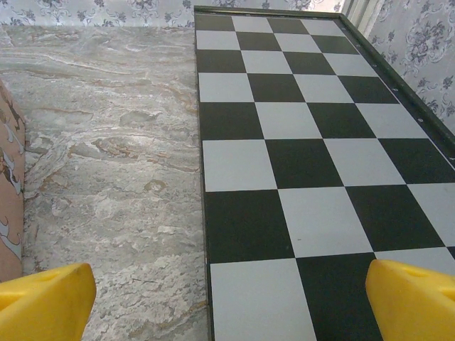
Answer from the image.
Measured left/right from the fingertips, the chessboard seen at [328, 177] sits 2.3 inches to the right.
Only counting the approach direction, the chessboard is forward of the fingertip plane by 3.0 inches.
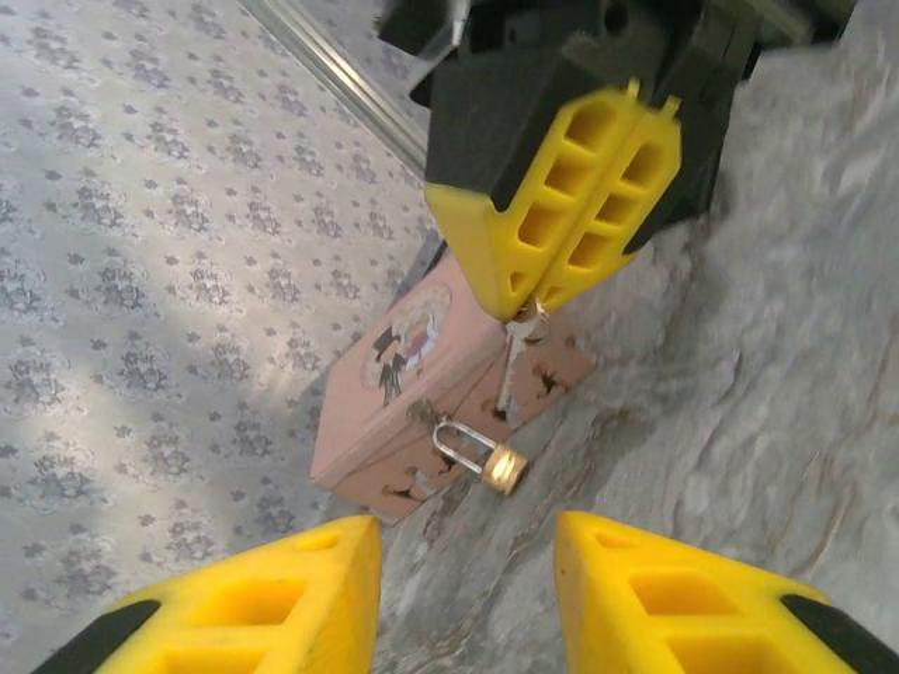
Measured left/right from the fingertips, the padlock sits 1.2 inches to the right.
Only counting the approach direction, the padlock is forward of the fingertip plane by 9.7 inches.
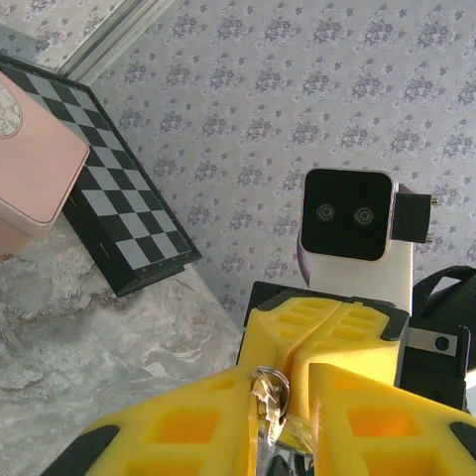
Measured left/right from the fingertips, the pink box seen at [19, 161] sits 9.6 inches to the left.
Only counting the approach direction, the pink box is forward of the fingertip plane by 11.1 inches.
